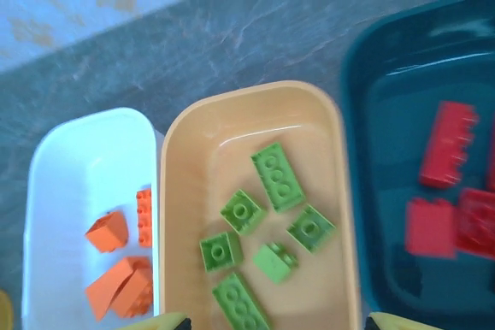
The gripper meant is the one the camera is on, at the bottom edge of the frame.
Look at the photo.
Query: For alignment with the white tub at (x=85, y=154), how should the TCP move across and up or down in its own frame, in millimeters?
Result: You'd move 229 mm left and 50 mm down.
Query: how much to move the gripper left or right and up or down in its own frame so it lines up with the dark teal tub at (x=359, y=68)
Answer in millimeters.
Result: Go 68 mm right and 51 mm up.
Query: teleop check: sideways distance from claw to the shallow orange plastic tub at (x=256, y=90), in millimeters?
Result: I'd say 18 mm left.
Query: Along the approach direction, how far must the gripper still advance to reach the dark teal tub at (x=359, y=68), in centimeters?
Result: Around 23.0 cm forward.
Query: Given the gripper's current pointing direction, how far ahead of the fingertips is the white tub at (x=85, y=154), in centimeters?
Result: About 31.4 cm, forward only.
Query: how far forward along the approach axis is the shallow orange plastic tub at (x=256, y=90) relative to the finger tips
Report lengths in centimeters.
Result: It's 22.7 cm.
